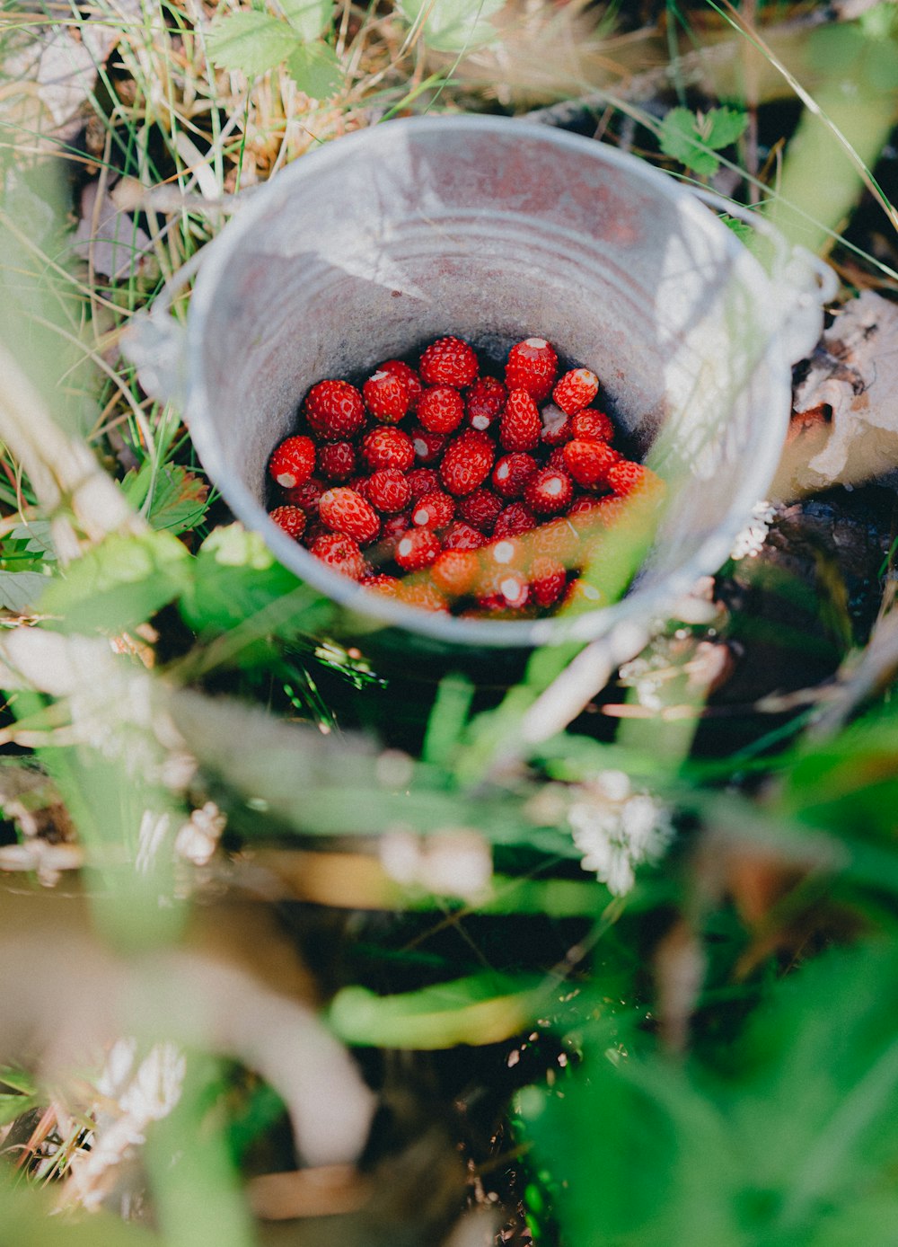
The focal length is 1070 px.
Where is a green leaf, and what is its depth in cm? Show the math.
Position in the image: (118, 584)
Edges: (48, 614), (188, 553)
Size in pixels = sqrt((188 - 48)^2 + (614 - 553)^2) = 153 px
True size: about 3.3 cm
Depth = focal length * true size / size in pixels = 1070 * 3.3 / 153 = 23.1 cm
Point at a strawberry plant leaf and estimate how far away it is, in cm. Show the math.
Position in the image: (250, 42)
Edges: (207, 44), (298, 40)
Size in pixels = sqrt((298 - 207)^2 + (44 - 40)^2) = 91 px
True size: about 2.1 cm
Depth = focal length * true size / size in pixels = 1070 * 2.1 / 91 = 24.7 cm
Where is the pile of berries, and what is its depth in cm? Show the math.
Position in the image: (459, 479)
Edges: (272, 475), (661, 487)
Size in pixels = sqrt((661 - 272)^2 + (487 - 475)^2) = 389 px
True size: about 9.5 cm
Depth = focal length * true size / size in pixels = 1070 * 9.5 / 389 = 26.1 cm
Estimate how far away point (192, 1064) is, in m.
0.227
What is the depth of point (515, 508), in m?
0.260
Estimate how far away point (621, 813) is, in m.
0.235
